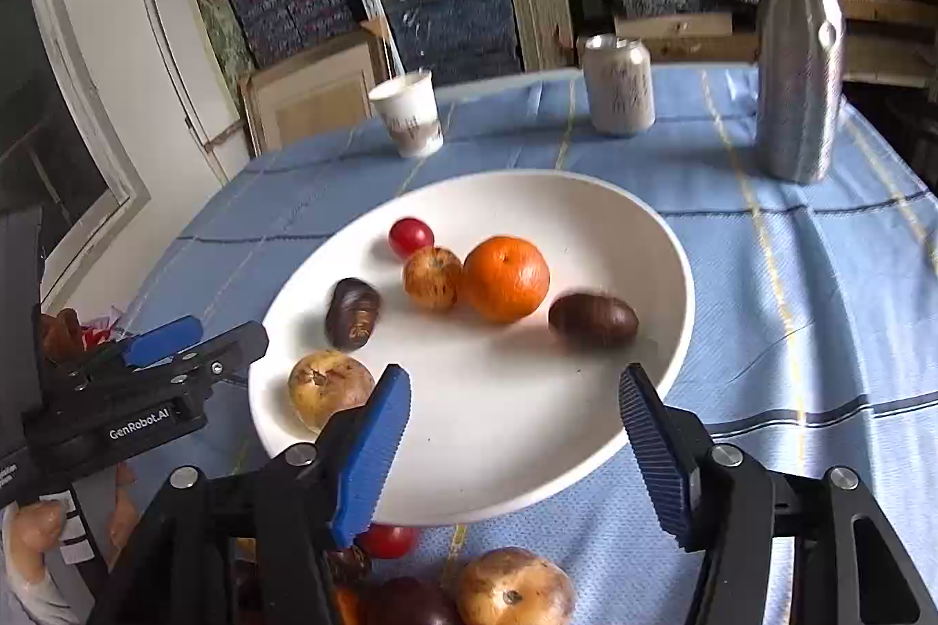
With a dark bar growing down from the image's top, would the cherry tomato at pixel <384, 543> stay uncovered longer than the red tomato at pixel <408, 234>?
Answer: Yes.
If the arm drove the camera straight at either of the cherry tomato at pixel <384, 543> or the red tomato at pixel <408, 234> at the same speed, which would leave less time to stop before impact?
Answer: The cherry tomato.
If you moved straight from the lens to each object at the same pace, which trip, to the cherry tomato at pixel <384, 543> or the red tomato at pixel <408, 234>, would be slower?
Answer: The red tomato.
